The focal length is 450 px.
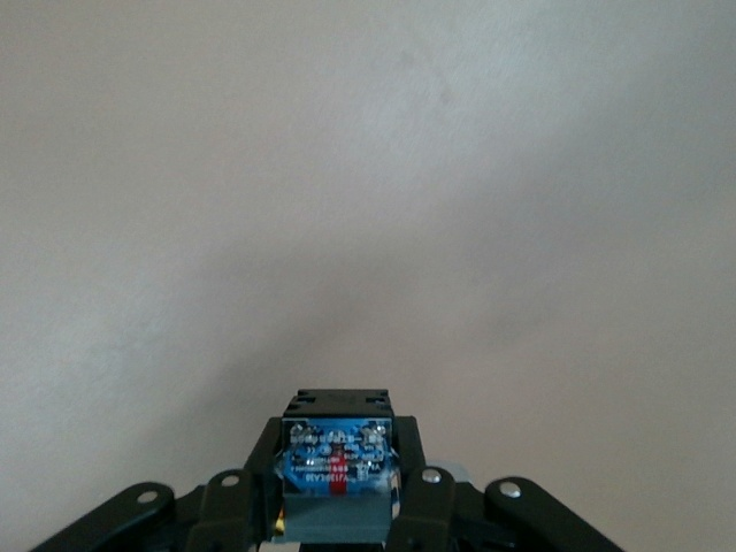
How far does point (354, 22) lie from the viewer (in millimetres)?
261

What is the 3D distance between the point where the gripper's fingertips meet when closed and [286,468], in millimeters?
37

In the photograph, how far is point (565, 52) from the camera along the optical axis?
26.8 centimetres

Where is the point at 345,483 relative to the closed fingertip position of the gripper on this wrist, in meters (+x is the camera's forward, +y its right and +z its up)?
(-0.034, 0.003, -0.001)

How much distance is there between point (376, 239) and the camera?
0.933 ft

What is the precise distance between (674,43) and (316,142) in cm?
22.6

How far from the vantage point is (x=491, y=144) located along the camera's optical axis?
0.28m

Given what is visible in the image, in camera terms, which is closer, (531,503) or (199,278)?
(531,503)

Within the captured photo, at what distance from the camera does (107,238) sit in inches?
10.95

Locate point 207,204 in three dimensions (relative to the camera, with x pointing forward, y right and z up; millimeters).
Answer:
(277, -102, 46)

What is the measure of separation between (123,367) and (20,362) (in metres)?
0.07

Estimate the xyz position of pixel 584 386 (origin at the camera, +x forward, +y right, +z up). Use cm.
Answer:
(30.8, 14.9, -7.6)

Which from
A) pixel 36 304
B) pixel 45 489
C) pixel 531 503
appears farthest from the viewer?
pixel 45 489

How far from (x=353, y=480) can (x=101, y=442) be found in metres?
0.25

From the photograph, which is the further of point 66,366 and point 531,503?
point 66,366

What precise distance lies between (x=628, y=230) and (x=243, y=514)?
287mm

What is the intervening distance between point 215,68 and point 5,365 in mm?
236

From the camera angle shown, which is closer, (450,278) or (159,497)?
(159,497)

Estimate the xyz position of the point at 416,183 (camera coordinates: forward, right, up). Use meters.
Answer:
(0.279, 0.029, 0.059)

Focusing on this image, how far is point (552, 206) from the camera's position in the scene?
11.20 inches

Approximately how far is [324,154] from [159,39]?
4.58 inches

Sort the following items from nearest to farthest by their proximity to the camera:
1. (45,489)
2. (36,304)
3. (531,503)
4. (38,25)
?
(531,503), (38,25), (36,304), (45,489)

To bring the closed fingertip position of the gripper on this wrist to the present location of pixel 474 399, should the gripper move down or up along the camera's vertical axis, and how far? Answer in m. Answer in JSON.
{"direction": "down", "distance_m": 0.024}

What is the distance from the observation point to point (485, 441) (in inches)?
12.28

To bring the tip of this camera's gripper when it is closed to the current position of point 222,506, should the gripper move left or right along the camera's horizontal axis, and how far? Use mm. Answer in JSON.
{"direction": "left", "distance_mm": 24}

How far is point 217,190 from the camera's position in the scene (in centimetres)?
27.5

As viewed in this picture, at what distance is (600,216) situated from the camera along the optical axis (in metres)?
0.29
